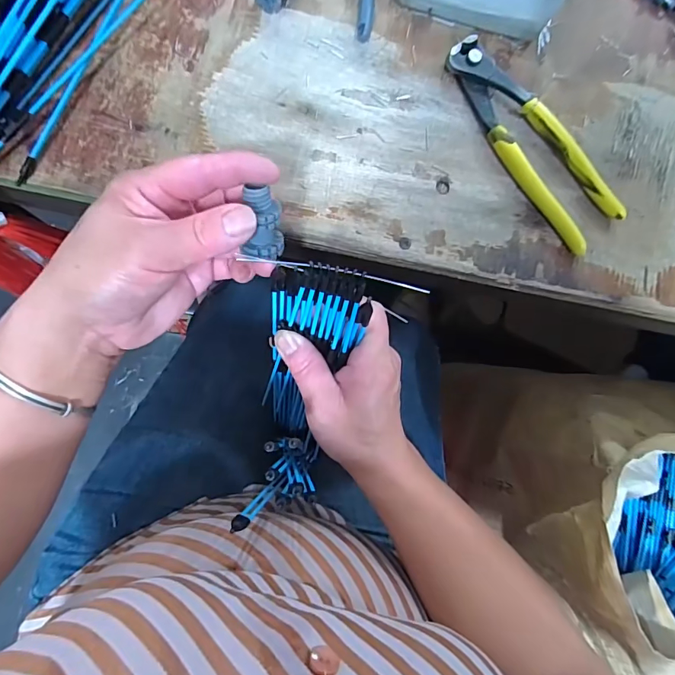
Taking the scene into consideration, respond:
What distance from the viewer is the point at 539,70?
32.1 centimetres

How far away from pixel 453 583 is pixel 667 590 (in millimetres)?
441

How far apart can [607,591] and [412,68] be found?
0.381 m

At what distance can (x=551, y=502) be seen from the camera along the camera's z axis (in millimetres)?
441

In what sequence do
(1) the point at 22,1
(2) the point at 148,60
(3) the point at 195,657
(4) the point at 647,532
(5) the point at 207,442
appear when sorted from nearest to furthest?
1. (3) the point at 195,657
2. (1) the point at 22,1
3. (2) the point at 148,60
4. (5) the point at 207,442
5. (4) the point at 647,532

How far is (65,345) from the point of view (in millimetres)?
208

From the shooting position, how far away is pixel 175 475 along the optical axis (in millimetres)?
368

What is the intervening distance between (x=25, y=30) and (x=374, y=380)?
0.918ft

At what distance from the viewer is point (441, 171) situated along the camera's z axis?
30.1 centimetres

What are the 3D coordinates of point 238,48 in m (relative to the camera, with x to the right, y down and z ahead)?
(-0.067, -0.195, 0.290)

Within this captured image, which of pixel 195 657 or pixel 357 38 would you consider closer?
pixel 195 657

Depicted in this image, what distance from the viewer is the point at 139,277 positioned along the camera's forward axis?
0.196 m

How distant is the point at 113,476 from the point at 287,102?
33.4cm

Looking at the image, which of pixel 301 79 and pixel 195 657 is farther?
pixel 301 79

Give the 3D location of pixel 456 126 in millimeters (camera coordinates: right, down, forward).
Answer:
(85, -151, 307)

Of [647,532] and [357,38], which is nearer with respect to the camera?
[357,38]

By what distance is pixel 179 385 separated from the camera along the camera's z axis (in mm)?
394

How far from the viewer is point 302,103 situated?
29.2 centimetres

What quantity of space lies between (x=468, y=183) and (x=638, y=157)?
14.1cm

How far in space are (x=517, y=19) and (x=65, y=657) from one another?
0.438 meters

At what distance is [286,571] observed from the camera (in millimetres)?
261

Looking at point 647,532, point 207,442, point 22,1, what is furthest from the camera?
point 647,532

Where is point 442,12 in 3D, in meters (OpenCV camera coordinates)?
(0.075, -0.234, 0.309)
